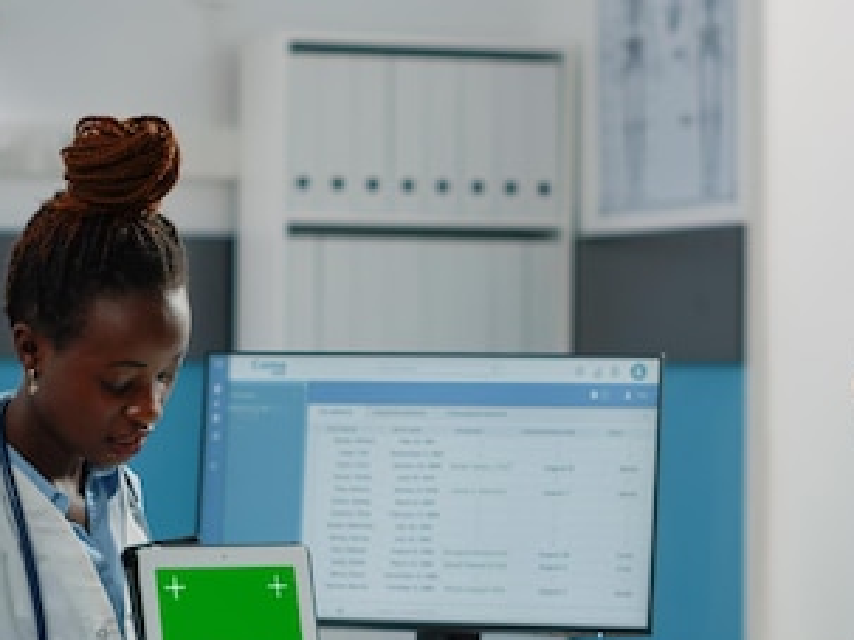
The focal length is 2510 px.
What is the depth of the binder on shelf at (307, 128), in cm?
417.6
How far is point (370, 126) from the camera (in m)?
4.188
